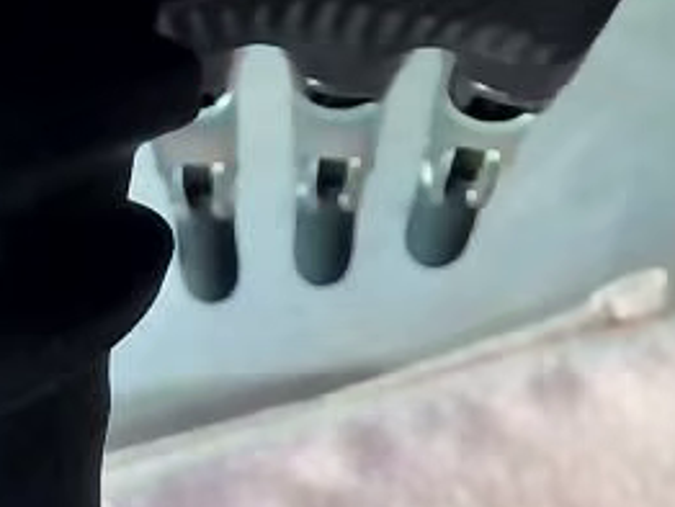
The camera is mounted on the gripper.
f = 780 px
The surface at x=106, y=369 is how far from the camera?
0.074 m
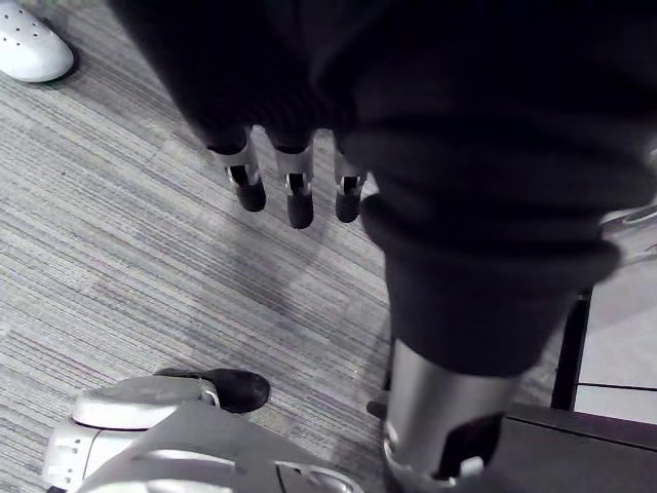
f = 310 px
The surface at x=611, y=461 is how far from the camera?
0.221 m
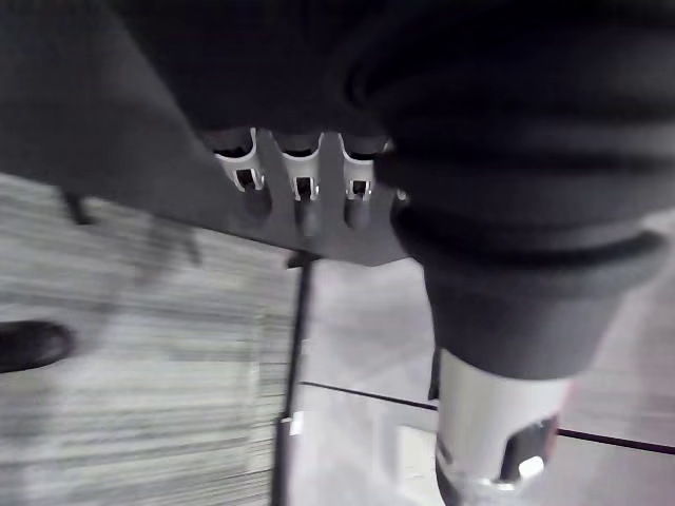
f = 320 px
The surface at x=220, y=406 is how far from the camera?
0.581 m
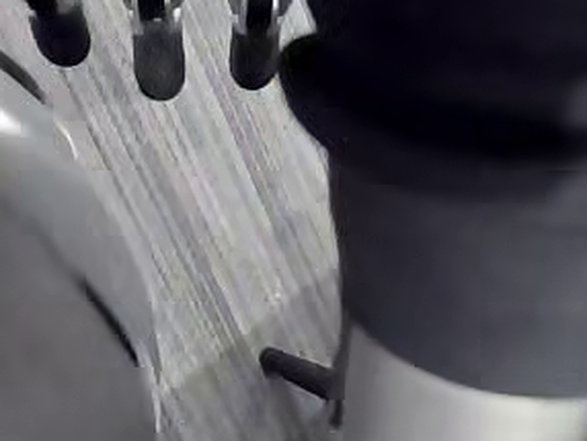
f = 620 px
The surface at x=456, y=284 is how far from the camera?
0.078 m
